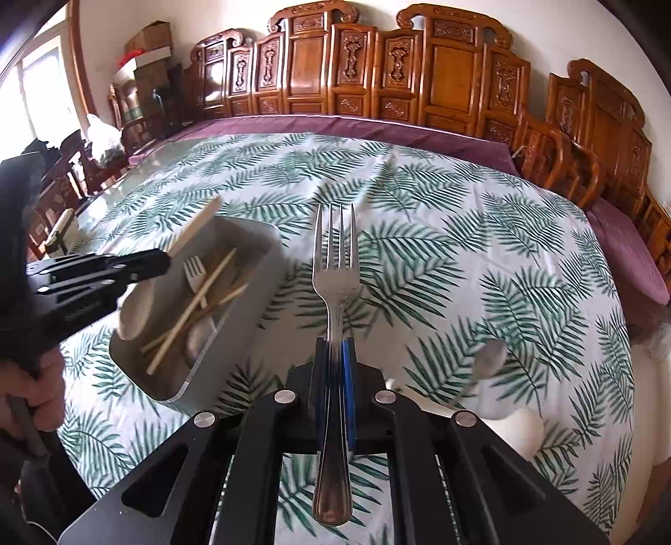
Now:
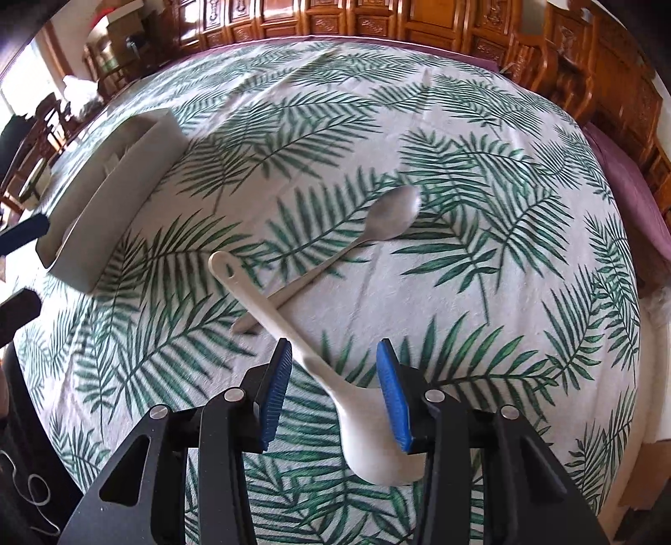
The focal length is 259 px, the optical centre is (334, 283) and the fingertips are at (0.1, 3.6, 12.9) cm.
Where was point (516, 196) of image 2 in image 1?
[554, 323]
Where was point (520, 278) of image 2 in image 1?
[557, 386]
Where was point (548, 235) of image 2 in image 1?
[572, 349]
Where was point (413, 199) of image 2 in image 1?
[502, 349]
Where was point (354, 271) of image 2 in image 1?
[470, 403]
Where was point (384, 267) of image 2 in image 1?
[486, 396]
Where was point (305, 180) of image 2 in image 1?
[423, 329]
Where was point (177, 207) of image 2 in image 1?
[306, 344]
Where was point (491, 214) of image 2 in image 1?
[540, 344]
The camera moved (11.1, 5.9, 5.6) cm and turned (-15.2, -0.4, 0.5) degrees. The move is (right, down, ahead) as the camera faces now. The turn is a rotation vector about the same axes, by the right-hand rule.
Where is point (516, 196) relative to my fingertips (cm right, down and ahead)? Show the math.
Same point in image 1: (554, 323)
Lens distortion: too large to triangulate
Depth by eye ≈ 17.1 cm
Right of the camera ≈ 15.6 cm
Down from the camera ≈ -7.4 cm
From the fingertips = (right, down, depth) − fingertips = (15.6, -7.4, 17.1) − (0.1, 3.6, 12.9) = (15.5, -11.0, 4.2) cm
If I closed now, would that point be between the fingertips? no
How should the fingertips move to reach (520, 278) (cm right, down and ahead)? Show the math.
Same point in image 1: (557, 386)
Lens distortion: too large to triangulate
Depth by eye ≈ 14.2 cm
Right of the camera ≈ 12.6 cm
Down from the camera ≈ -0.3 cm
From the fingertips = (right, down, depth) − fingertips = (12.6, -0.3, 14.2) − (0.1, 3.6, 12.9) = (12.5, -3.9, 1.3) cm
If I closed now, would that point be between the fingertips? no
